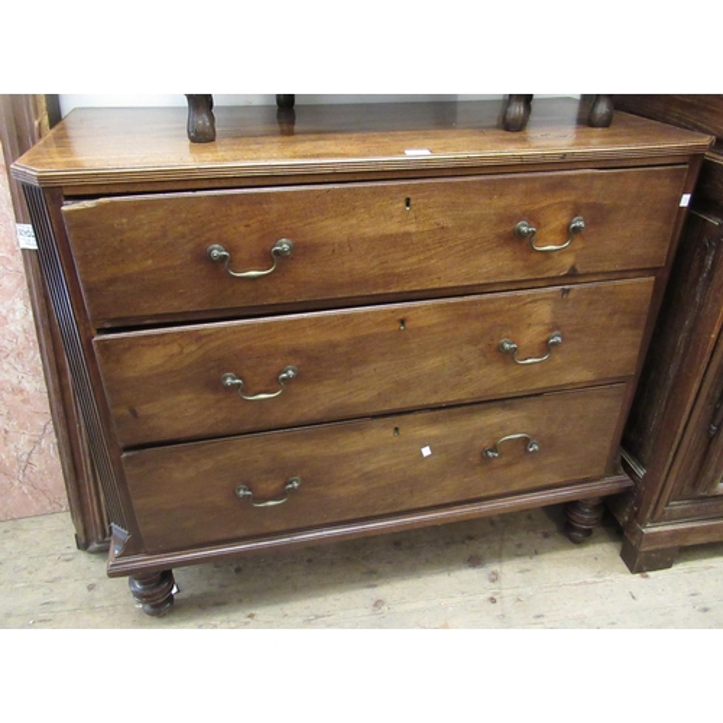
What would a ruler say the chest of drawers at column 349, row 314 is, lengthwise? Reply in plain English. Answer: Estimated 100 centimeters.
please estimate depth for the chest of drawers at column 349, row 314
Reply in plain English. Answer: 156 centimeters, roughly.
Estimate how far from the lens the wooden top of chest is. Reply in plain English. Answer: 152 centimeters from the camera.
